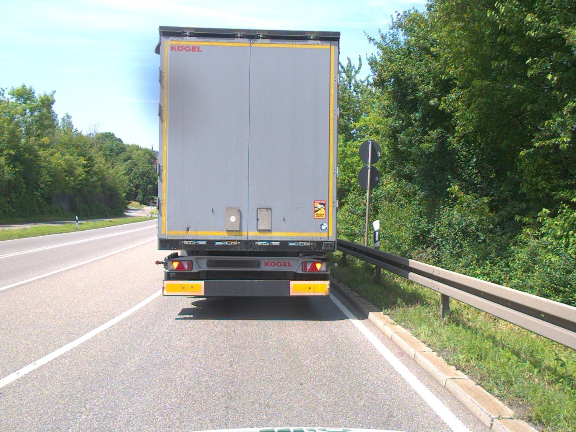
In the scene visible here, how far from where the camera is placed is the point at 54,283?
11967 mm

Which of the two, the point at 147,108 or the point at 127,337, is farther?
the point at 147,108

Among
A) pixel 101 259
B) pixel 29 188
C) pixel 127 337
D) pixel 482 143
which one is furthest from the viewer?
pixel 29 188

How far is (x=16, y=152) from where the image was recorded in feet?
174

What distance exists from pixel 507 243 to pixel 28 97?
207ft

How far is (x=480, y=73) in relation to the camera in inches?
469

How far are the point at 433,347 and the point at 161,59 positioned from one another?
16.6 ft

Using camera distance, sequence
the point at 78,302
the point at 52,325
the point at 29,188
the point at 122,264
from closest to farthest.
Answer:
the point at 52,325, the point at 78,302, the point at 122,264, the point at 29,188

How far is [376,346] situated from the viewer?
686 centimetres

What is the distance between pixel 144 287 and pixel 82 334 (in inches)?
179

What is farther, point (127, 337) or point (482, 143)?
point (482, 143)

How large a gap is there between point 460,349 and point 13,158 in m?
54.5

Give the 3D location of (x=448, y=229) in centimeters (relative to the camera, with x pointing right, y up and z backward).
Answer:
(398, -32, -1457)

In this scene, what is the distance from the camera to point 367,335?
24.4 feet

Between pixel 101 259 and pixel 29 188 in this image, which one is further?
pixel 29 188

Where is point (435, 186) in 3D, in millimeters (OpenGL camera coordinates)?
(4011, 755, -15874)

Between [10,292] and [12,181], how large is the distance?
1805 inches

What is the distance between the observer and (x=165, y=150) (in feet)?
26.3

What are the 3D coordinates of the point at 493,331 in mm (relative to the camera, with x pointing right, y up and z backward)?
(2455, -1312, -7000)

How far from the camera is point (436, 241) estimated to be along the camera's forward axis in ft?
51.1

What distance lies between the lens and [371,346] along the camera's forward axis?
6.90 m

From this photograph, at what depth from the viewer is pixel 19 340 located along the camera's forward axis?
6.81 meters

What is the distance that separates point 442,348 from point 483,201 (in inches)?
283
